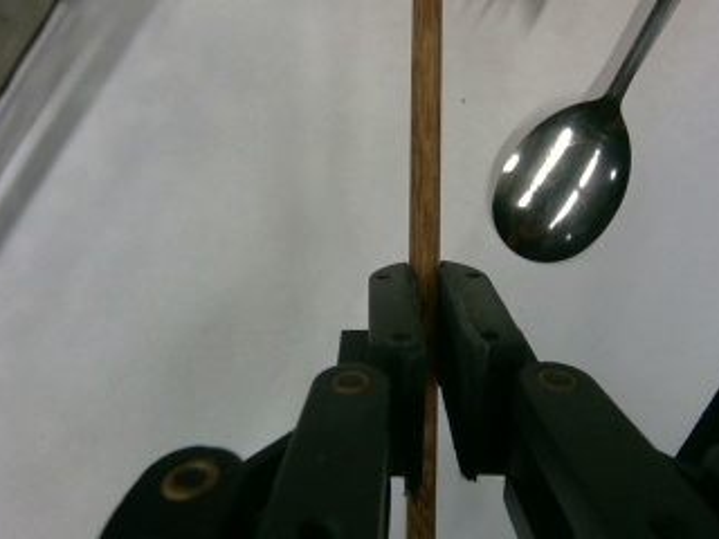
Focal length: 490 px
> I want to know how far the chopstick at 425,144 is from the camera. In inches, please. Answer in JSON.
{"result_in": 3.4}
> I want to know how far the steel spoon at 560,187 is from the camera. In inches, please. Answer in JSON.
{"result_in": 5.9}
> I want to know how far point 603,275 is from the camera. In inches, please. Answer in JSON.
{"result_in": 5.9}
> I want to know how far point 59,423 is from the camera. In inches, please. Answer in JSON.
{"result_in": 6.0}
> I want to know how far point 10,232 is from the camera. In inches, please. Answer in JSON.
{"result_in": 6.1}
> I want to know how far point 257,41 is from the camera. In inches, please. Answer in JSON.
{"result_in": 6.0}
